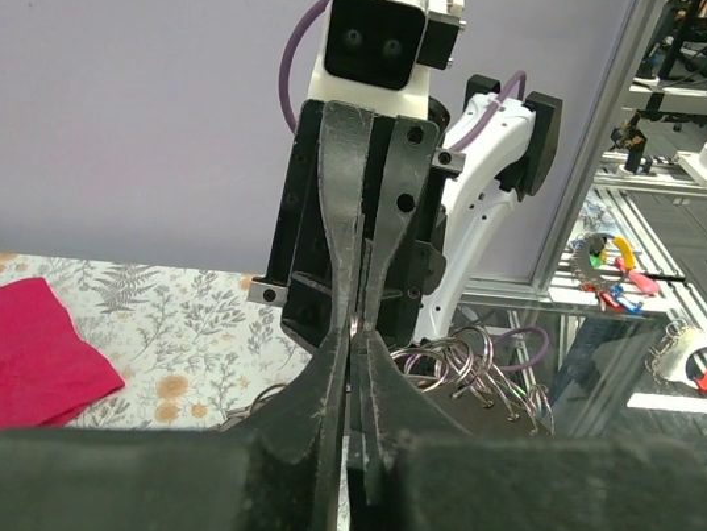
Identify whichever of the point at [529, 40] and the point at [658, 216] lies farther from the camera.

point at [658, 216]

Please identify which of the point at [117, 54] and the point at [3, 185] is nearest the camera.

point at [117, 54]

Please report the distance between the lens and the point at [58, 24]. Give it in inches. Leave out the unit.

27.1

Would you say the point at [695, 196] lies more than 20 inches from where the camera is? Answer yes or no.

yes

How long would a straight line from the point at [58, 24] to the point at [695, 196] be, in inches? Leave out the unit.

52.3

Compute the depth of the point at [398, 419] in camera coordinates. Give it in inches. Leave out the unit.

3.2

